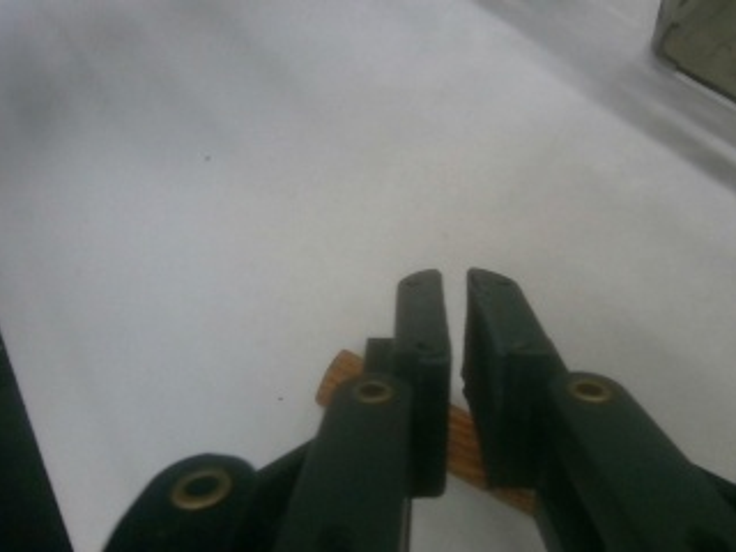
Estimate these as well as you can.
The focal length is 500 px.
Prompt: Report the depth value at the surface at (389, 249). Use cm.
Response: 15.9

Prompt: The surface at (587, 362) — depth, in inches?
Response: 5.1

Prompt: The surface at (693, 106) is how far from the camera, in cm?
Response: 14.6

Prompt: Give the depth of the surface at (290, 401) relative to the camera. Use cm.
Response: 15.0

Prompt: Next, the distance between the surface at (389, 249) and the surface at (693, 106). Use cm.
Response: 10.4

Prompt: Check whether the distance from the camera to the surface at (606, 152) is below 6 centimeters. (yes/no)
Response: no

